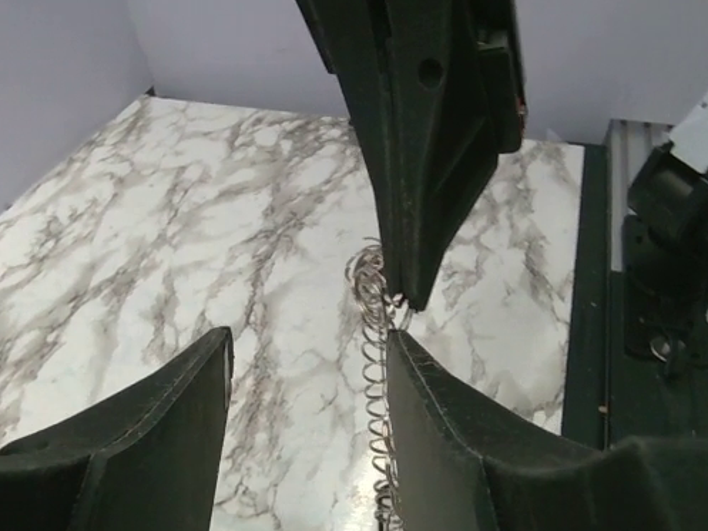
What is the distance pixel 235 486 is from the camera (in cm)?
43.9

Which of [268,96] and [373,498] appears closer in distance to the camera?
[373,498]

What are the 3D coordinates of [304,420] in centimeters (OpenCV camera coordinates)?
(-4.3, 13.4, 47.9)

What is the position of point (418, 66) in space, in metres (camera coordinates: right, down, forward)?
(0.021, -0.066, 0.185)

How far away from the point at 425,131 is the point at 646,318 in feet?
1.425

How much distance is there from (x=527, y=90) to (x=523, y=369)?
0.449 m

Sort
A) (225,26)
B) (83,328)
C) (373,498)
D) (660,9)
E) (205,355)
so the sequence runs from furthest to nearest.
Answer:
(225,26) → (660,9) → (83,328) → (373,498) → (205,355)

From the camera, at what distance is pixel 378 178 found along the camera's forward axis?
0.199 meters

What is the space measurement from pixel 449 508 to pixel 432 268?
5.34 inches

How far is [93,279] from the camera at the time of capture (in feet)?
2.026

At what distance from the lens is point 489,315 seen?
553mm

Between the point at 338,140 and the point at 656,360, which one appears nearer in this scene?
the point at 656,360

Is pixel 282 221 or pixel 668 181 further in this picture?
pixel 282 221

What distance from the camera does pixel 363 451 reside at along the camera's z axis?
456 millimetres

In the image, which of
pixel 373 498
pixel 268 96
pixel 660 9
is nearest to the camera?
pixel 373 498

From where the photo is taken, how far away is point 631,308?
543 millimetres

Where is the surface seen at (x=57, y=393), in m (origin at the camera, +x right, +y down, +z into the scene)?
(-0.278, 0.120, 0.508)

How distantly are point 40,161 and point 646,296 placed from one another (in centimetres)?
78.2

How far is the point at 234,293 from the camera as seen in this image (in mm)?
590

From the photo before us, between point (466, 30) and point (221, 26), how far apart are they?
769 millimetres

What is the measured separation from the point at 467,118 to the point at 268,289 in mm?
412

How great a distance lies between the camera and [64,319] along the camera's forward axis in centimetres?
57.4

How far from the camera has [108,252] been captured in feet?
2.128
